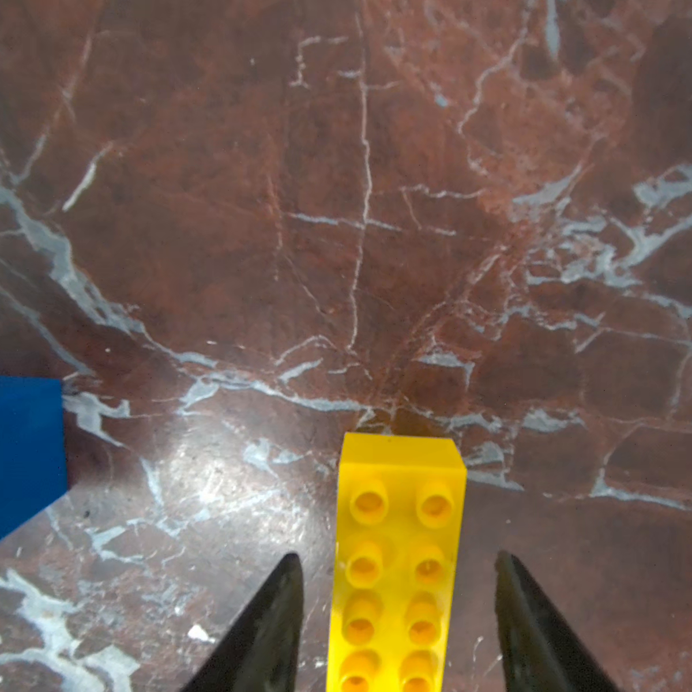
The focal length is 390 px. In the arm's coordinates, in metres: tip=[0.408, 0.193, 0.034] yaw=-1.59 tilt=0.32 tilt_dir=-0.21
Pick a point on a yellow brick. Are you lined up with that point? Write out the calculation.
Yellow brick: at (403, 477)
Where the gripper would land: (399, 561)
Error right in the image ≈ 0.001 m
Error up in the image ≈ 0.021 m
Image right, in the arm's axes = (cos(yaw), sin(yaw)) = (cos(-1.59), sin(-1.59)) = (-0.019, -1.000)
Image up, in the arm's axes = (-sin(yaw), cos(yaw)) = (1.000, -0.019)
Move = error right · image right + error up · image up = 0.001 · (-0.019, -1.000) + 0.021 · (1.000, -0.019) = (0.021, -0.001) m
New position = tip + move = (0.408, 0.193) + (0.021, -0.001) = (0.429, 0.192) m
Length of the move = √(0.021² + (-0.001)²) = 0.021 m
Lined up (within 0.02 m)? 0.021 ≥ 0.02, so no
